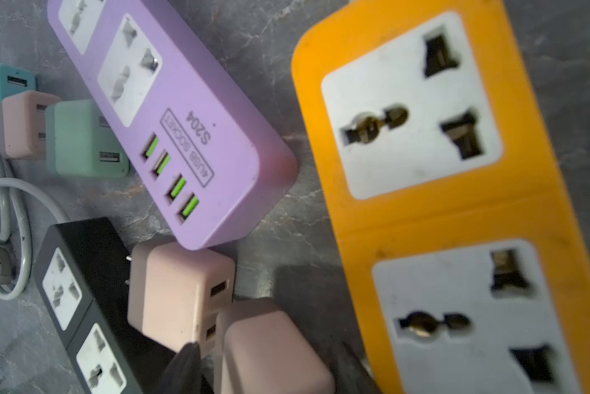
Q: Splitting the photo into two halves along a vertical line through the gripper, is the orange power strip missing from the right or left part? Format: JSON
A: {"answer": "left"}
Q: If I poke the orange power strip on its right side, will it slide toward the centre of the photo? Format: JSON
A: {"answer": "yes"}
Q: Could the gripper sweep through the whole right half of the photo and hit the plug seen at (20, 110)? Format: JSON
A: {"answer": "no"}
